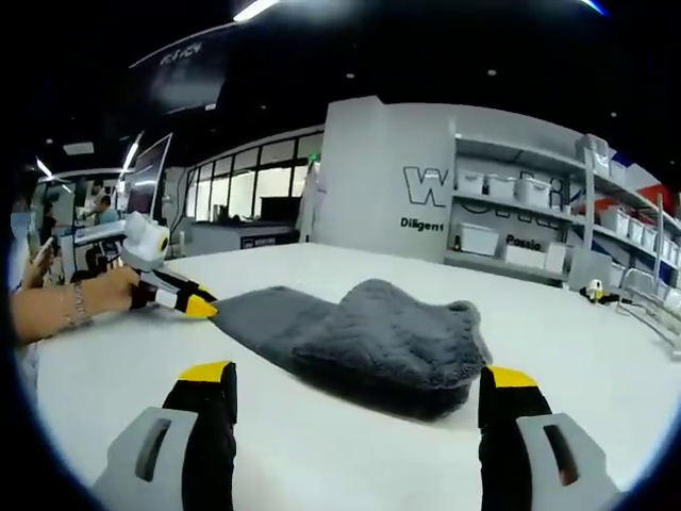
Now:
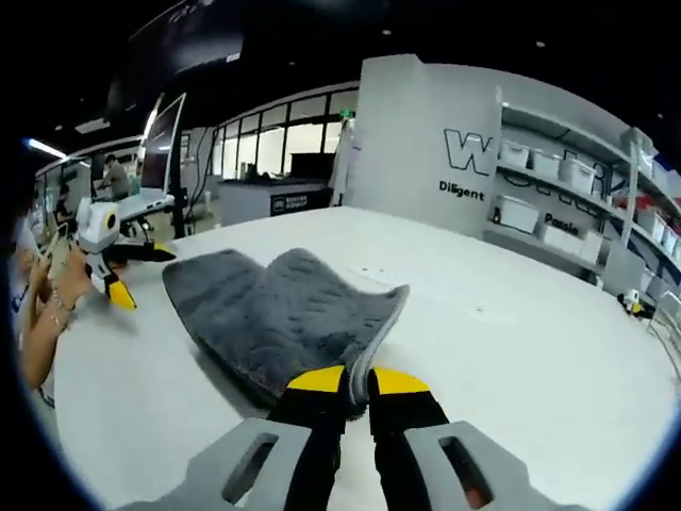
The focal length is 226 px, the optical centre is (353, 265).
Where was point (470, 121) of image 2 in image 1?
[427, 157]
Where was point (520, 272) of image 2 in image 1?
[467, 281]
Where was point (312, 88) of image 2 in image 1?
[282, 132]
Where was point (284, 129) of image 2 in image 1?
[255, 173]
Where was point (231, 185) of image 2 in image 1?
[205, 227]
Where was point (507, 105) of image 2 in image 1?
[459, 137]
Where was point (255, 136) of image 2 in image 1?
[228, 179]
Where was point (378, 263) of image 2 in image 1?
[325, 279]
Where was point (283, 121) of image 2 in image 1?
[254, 165]
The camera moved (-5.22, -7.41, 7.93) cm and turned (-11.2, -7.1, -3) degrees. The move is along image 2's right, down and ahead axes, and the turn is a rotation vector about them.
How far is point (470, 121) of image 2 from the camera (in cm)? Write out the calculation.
Same point in image 1: (427, 157)
Lens distortion: too large to triangulate
Depth by eye ≈ 187.2 cm
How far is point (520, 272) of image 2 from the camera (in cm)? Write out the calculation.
Same point in image 1: (467, 281)
Lens distortion: too large to triangulate
Depth by eye ≈ 55.2 cm
